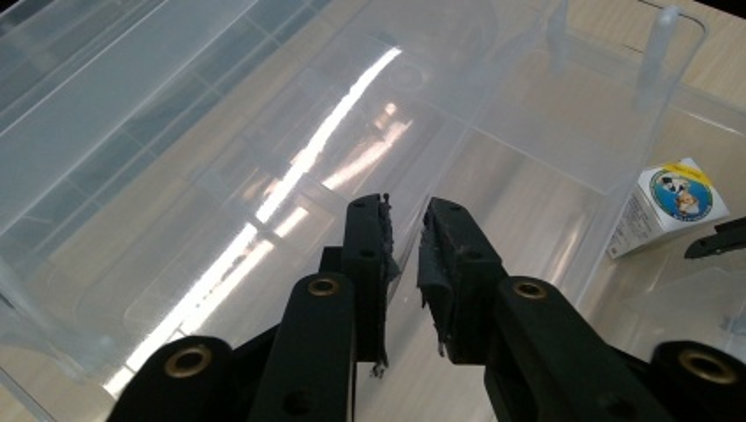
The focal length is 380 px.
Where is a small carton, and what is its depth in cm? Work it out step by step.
Position in the image: (674, 203)
Endpoints: (644, 170), (669, 236)
Size in the image = sqrt((669 - 644)^2 + (236 - 170)^2) = 71 px
True size ≈ 4.5 cm
Distance from the camera = focal length * true size / size in the image = 380 * 4.5 / 71 = 24.1 cm
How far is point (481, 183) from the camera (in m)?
0.330
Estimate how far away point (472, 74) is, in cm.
38.0
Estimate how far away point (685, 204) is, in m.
0.242
